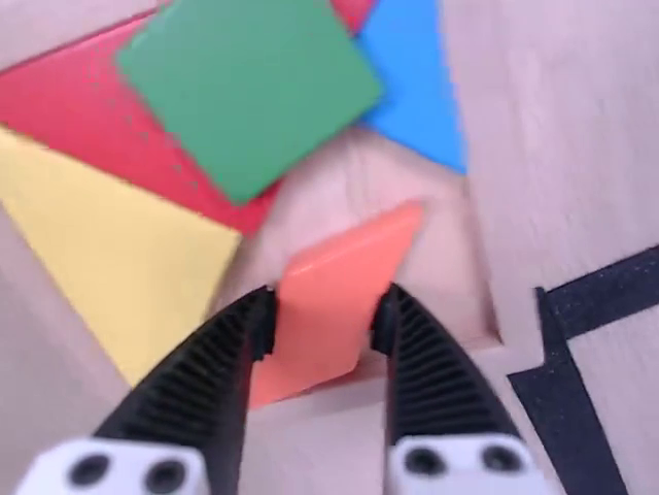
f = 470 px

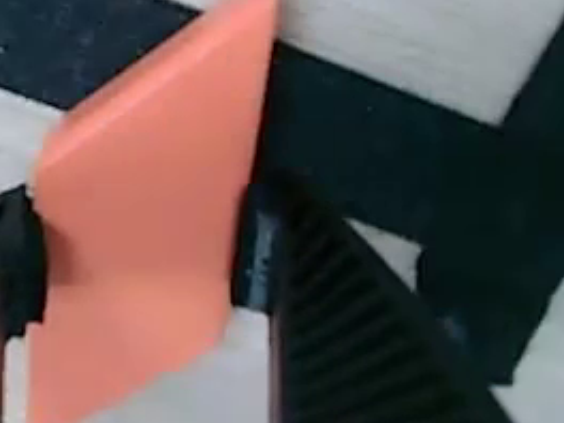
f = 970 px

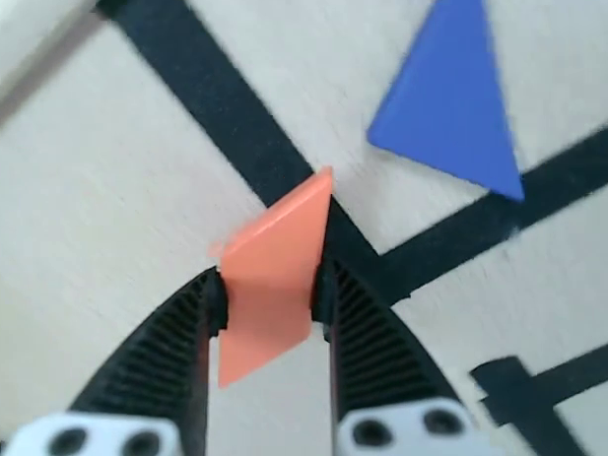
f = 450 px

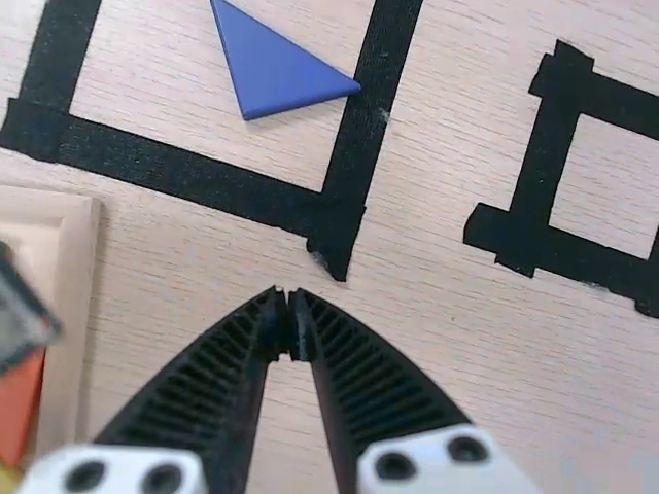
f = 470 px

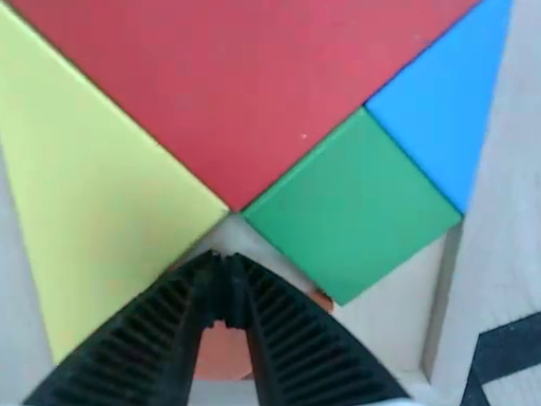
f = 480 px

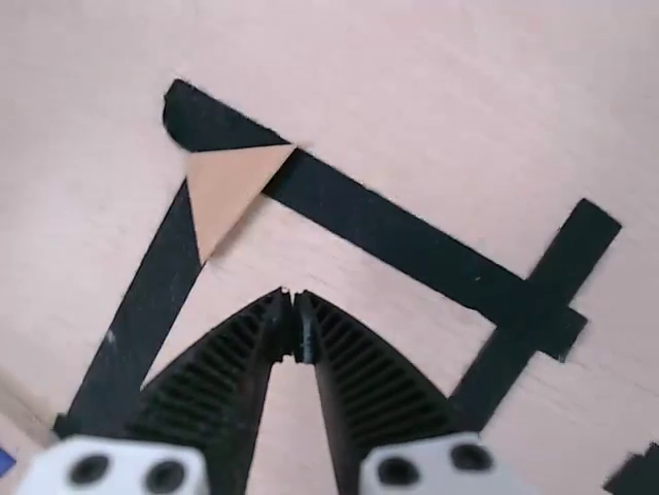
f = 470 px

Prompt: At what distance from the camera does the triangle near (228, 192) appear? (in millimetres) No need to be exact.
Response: 153

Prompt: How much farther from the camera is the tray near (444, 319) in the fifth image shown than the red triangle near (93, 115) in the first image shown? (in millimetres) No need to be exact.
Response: 27

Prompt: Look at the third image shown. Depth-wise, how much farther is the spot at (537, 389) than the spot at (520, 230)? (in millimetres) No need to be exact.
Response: 33

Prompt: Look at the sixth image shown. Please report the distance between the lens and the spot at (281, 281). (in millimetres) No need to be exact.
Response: 160

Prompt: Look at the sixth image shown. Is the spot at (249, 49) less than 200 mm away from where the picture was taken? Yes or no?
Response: yes

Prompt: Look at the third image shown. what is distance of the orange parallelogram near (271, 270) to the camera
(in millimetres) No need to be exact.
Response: 125

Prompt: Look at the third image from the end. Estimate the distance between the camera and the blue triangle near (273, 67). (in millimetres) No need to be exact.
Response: 177

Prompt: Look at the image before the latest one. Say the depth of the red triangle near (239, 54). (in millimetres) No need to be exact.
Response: 95

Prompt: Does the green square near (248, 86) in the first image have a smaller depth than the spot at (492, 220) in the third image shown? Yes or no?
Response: yes

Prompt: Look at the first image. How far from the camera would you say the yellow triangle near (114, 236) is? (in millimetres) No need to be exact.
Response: 112

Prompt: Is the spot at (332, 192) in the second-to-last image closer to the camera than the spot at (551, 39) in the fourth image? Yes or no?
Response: yes

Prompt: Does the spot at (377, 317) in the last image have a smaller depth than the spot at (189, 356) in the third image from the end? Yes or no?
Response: no

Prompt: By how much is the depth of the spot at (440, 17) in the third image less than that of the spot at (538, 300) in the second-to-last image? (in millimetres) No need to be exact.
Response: 27

